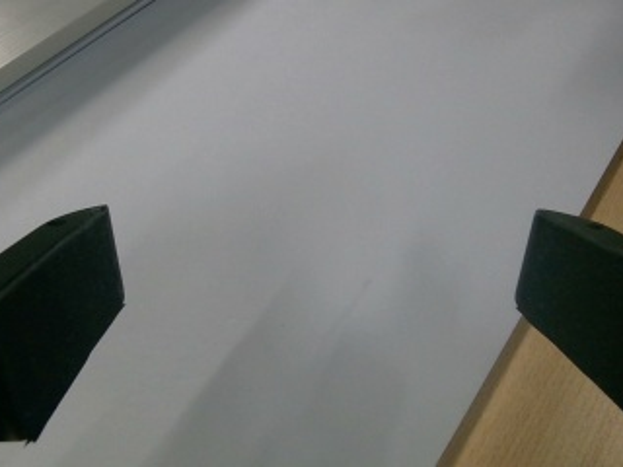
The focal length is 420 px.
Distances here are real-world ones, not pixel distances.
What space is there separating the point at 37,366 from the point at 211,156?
0.417 ft

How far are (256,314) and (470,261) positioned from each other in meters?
0.075

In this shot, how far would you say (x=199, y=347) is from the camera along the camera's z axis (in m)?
0.136

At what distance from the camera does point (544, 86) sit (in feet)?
0.626

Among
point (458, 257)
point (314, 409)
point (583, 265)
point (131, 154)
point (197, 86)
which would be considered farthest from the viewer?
point (197, 86)

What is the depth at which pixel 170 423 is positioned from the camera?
0.407 ft

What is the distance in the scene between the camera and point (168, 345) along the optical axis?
137 millimetres

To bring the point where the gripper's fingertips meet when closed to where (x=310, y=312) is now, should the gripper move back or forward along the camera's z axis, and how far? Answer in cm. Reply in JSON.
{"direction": "forward", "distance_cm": 2.9}

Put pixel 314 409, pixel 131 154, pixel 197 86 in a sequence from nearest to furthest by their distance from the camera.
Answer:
pixel 314 409, pixel 131 154, pixel 197 86

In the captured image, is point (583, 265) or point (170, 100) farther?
point (170, 100)

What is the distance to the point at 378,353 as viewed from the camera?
13.2 centimetres

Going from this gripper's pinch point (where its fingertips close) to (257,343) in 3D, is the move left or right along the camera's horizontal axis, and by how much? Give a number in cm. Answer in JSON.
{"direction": "left", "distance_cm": 2.2}

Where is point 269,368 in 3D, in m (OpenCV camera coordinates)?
(-0.013, 0.042, 0.131)

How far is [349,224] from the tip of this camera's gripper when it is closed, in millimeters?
48

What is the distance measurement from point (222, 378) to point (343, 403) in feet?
0.124

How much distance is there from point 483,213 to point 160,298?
12.1cm

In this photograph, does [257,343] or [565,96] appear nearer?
[257,343]

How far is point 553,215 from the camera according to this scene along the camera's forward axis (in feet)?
0.296

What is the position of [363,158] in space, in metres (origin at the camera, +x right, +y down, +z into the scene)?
(0.021, -0.031, 0.175)

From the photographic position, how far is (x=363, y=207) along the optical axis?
0.162 metres

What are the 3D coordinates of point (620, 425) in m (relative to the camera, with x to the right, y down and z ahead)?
(0.094, 0.059, 0.133)

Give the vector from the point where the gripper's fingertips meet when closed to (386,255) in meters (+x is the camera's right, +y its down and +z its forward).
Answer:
(0.022, 0.006, 0.039)

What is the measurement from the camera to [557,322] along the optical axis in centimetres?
8.7

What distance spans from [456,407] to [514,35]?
179 millimetres

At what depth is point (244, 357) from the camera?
13.4 cm

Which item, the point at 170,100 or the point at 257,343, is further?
the point at 170,100

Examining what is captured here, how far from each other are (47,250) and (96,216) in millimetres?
15
